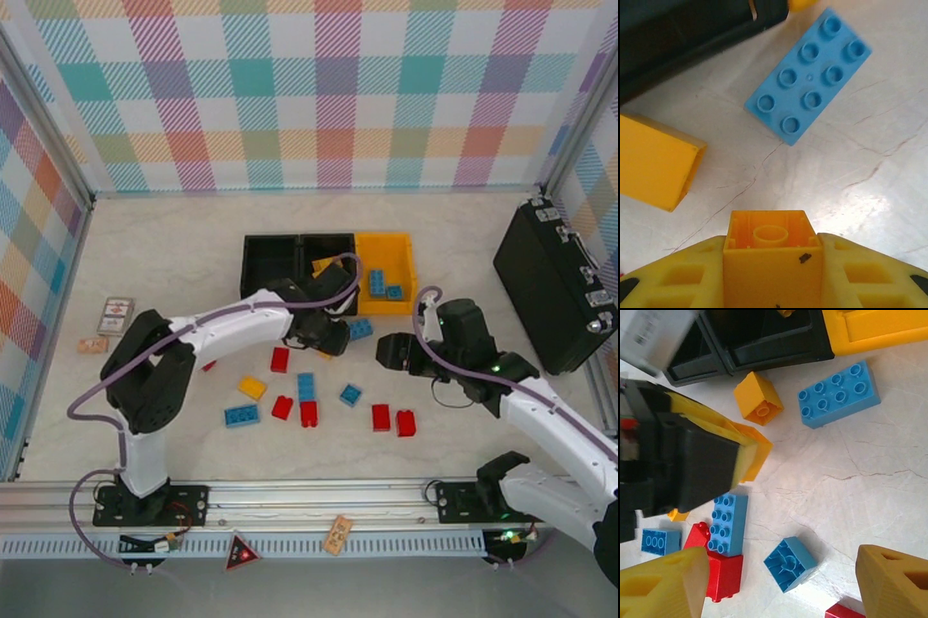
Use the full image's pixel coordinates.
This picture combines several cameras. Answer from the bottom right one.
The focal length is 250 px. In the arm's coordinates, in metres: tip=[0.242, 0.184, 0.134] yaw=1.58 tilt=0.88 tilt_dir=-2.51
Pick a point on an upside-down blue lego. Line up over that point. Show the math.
Upside-down blue lego: at (790, 563)
Going straight down, the gripper lands at: (875, 538)
Gap right in the image ≈ -0.071 m
Gap up in the image ≈ -0.023 m
Image right, in the arm's axes = (cos(yaw), sin(yaw)) = (cos(1.58), sin(1.58)) = (-0.009, 1.000)
Image up, in the arm's axes = (-sin(yaw), cos(yaw)) = (-1.000, -0.009)
Move = gap right × image right + gap up × image up = -0.071 × (-0.009, 1.000) + (-0.023) × (-1.000, -0.009) = (0.024, -0.071) m
Goal = tip + move = (0.242, 0.184) + (0.024, -0.071) = (0.266, 0.113) m
Length of the move = √(0.024² + (-0.071)²) = 0.075 m
Lined up before moving (within 0.02 m)? 0.075 ≥ 0.02, so no
